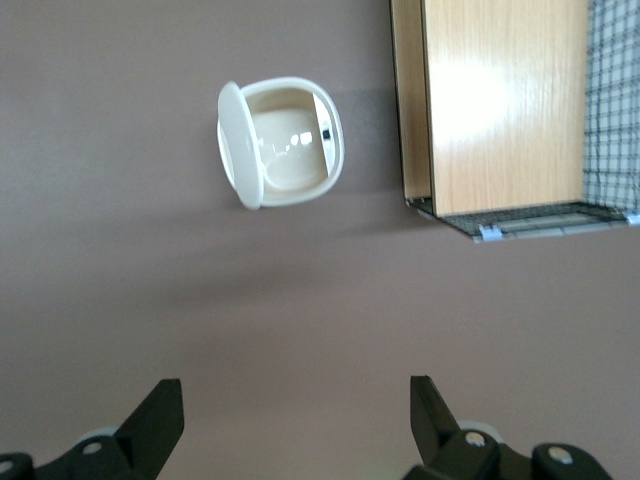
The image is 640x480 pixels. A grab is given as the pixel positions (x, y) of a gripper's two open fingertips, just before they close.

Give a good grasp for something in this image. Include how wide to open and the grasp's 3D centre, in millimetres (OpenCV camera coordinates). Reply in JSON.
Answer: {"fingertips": [[223, 173], [275, 174]], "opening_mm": 56, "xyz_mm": [-81, -72, 416]}

